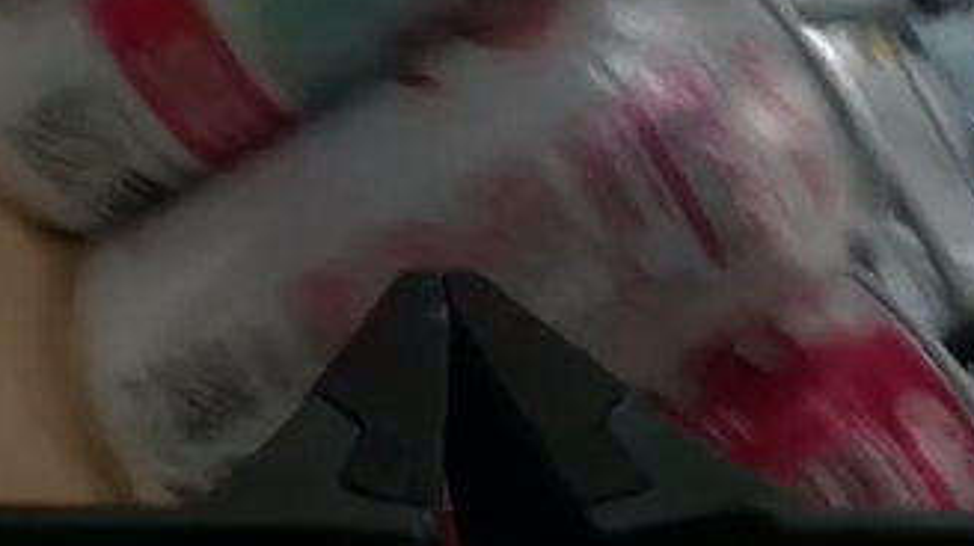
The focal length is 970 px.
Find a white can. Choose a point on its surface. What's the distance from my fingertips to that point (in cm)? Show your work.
Where the fingertips would meet: pixel (445, 318), depth ≈ 11.0 cm
White can: pixel (598, 161), depth ≈ 13.1 cm
Forward = object depth − fingertip depth = 13.1 − 11.0 = 2.1 cm
Right of the fingertips ≈ 2.3 cm
Down from the fingertips ≈ -1.8 cm
Distance = √(forward² + right² + down²) = √(2.1² + 2.3² + (-1.8)²) = 3.6 cm
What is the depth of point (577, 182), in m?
0.132
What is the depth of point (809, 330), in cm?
15.4
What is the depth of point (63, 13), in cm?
15.2
